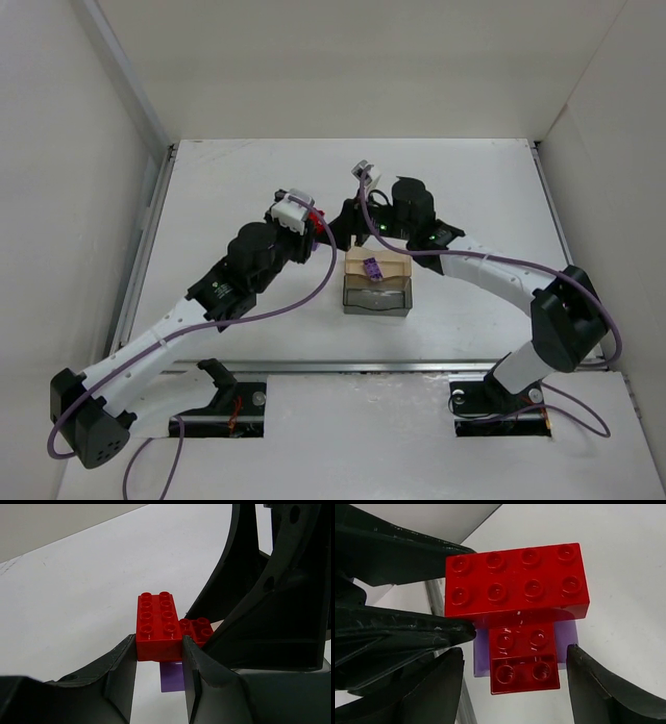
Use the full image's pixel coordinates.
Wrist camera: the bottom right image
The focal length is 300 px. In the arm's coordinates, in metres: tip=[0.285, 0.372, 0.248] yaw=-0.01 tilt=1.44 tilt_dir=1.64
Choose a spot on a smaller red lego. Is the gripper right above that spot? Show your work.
Smaller red lego: at (524, 656)
Going straight down, the gripper lands at: (514, 651)
Offset right in the picture ≈ 0.010 m
Offset up in the picture ≈ -0.007 m
Picture right, in the arm's axes = (cos(yaw), sin(yaw)) = (cos(-0.01), sin(-0.01)) = (1.000, -0.010)
Picture up, in the arm's axes = (-sin(yaw), cos(yaw)) = (0.010, 1.000)
Move = offset right × picture right + offset up × picture up = 0.010 × (1.000, -0.010) + (-0.007) × (0.010, 1.000) = (0.010, -0.007) m
Target = tip + move = (0.285, 0.372) + (0.010, -0.007) = (0.295, 0.365) m
Length of the move = √(0.010² + (-0.007)²) = 0.012 m
Lined up (within 0.02 m)? 0.012 < 0.02, so yes
